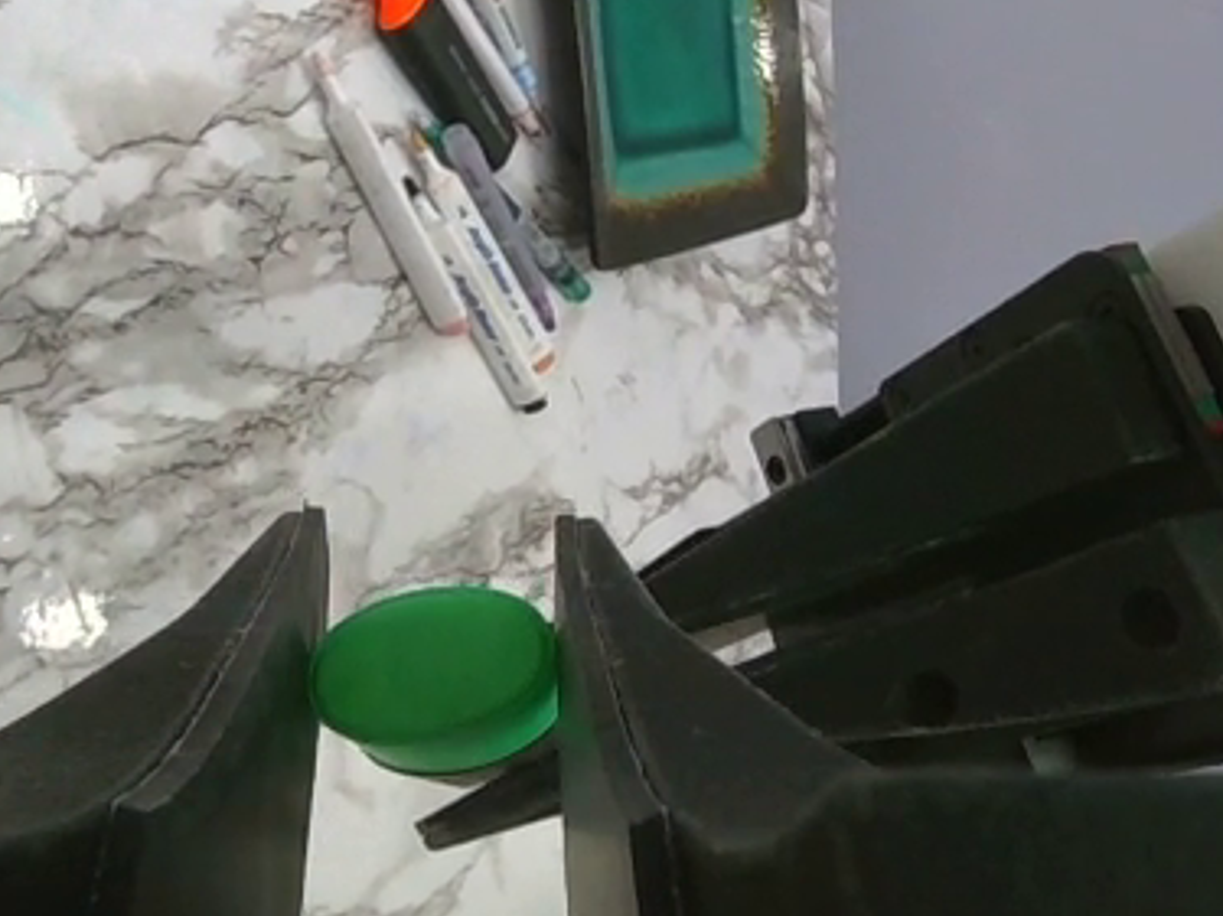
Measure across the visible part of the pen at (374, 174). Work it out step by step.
Real size ≈ 10.9 cm
Edges: (314, 54), (454, 334)
Size in the image = √((454 - 314)² + (334 - 54)²) = 313 px
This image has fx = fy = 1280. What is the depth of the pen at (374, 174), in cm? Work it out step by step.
Distance = focal length × real size / size in the image = 1280 × 10.9 / 313 = 44.6 cm
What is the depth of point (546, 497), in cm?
51.8
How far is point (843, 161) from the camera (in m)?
0.811
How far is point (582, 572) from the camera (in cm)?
11.8
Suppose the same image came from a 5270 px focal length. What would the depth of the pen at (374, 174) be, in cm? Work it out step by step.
Distance = focal length × real size / size in the image = 5270 × 10.9 / 313 = 183.5 cm
